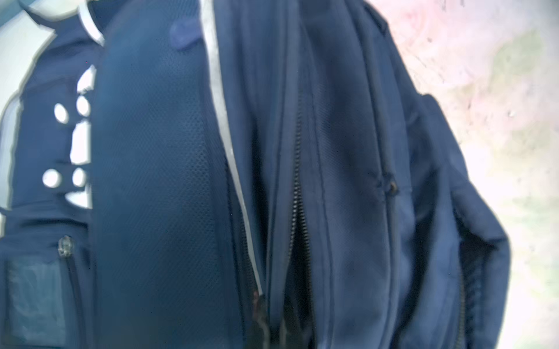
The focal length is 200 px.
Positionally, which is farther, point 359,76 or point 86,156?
point 86,156

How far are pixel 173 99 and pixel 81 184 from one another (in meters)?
0.137

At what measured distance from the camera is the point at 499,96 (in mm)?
160

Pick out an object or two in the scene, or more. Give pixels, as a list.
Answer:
- zip [297, 181]

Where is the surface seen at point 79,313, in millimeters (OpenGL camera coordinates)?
(-156, -93, -157)

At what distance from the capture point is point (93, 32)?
0.180 m

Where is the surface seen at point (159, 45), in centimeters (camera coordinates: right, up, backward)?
(-5.6, 6.7, -9.7)

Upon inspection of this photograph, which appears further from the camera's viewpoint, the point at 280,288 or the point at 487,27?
the point at 487,27

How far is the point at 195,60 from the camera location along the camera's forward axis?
0.088 meters

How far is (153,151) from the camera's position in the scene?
10.2 centimetres

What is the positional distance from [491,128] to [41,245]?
1.271 ft

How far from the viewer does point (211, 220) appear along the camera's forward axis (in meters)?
0.102

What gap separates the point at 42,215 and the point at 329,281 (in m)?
0.242

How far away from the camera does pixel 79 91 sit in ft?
0.571

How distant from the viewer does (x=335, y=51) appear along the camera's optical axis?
2.98 inches

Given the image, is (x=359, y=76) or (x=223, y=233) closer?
(x=359, y=76)

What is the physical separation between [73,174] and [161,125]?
136 millimetres

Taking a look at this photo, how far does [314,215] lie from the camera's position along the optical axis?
0.282ft
